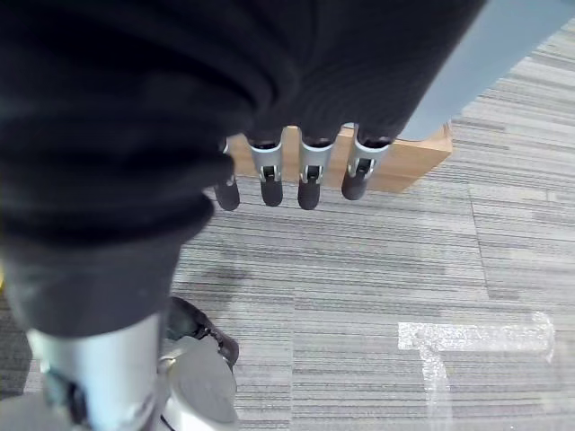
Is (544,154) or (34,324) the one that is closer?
(34,324)

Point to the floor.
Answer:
(377, 287)

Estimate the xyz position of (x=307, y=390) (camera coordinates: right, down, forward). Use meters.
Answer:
(0.067, 0.312, 0.555)

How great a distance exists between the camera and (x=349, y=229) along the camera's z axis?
26.05 inches

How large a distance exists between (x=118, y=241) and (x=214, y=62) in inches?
1.74

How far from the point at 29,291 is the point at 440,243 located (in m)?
0.766

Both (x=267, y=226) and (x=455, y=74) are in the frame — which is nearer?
(x=455, y=74)

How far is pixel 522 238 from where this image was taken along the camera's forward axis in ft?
2.361

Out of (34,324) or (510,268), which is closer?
(34,324)

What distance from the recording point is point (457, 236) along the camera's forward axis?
27.34 inches

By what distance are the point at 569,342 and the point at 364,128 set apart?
0.902 metres

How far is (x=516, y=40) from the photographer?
0.313m

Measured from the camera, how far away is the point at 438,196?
72.0 cm

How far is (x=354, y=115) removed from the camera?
0.108 m

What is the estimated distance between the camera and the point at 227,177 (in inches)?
3.29

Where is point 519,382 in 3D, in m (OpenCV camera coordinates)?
(0.532, 0.331, 0.613)

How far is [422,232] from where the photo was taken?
685 millimetres

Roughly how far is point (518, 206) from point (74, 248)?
966 mm
